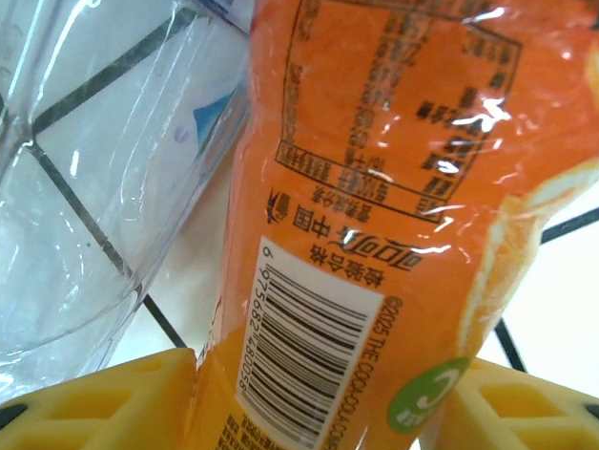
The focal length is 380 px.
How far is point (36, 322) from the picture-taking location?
0.137 m

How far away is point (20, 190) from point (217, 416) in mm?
102

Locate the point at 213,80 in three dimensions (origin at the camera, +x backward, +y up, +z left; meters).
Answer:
(-0.103, 0.040, 0.024)

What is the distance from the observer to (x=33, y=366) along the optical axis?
14.4 cm

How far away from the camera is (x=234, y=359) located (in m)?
0.066

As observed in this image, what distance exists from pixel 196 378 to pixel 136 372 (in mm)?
18

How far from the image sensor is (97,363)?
0.140 m

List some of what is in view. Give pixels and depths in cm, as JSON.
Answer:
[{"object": "orange-labelled bottle", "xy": [375, 235], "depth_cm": 5.2}]

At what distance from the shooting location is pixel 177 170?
0.370 ft

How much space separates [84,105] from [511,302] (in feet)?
0.464

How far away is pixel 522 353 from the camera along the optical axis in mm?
122

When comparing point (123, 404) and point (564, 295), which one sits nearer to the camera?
point (123, 404)

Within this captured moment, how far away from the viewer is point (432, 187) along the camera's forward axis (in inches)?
2.03

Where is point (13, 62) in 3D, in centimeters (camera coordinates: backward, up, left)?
(-10.7, 4.7, 8.2)

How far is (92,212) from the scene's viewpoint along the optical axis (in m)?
0.120

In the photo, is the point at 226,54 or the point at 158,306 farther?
the point at 158,306

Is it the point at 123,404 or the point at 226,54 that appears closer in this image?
the point at 123,404

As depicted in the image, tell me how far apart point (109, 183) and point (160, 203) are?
0.056 feet
